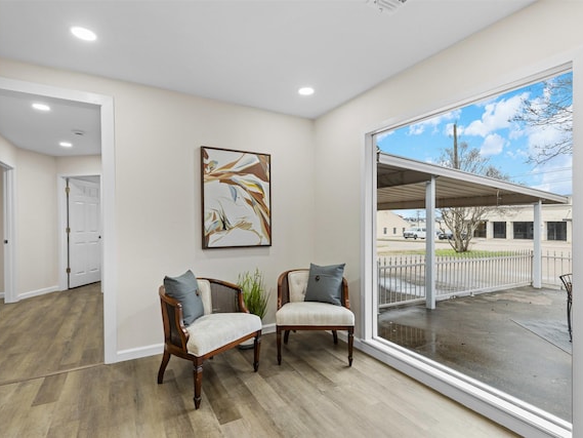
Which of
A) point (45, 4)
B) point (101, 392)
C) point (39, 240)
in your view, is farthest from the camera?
point (39, 240)

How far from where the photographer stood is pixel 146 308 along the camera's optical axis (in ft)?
9.58

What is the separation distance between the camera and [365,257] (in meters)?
3.15

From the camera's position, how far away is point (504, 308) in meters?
2.77

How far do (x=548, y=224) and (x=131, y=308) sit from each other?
3379mm

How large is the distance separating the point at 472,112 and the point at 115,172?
309 centimetres

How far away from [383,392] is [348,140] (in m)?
2.39

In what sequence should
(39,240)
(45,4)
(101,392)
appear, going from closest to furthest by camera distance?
(45,4) → (101,392) → (39,240)

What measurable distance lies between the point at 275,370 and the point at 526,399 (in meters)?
1.85

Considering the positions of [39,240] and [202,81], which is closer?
[202,81]

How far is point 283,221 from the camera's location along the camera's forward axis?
3706 millimetres

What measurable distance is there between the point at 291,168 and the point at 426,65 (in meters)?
1.78

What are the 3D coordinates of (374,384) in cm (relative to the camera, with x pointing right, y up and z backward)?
(66, -132, -247)

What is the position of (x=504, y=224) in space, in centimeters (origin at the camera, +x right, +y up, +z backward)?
(164, -4, -240)

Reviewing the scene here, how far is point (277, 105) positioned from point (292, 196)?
1.07m

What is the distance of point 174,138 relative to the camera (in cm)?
308

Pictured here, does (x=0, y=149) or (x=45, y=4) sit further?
(x=0, y=149)

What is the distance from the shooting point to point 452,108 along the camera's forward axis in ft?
7.95

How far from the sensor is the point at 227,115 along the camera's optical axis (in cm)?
336

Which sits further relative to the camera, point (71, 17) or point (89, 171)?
point (89, 171)

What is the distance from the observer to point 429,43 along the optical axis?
7.56ft

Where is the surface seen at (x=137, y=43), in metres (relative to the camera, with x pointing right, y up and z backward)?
(-1.15, 1.31, -2.26)

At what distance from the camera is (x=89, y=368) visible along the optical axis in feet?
8.71
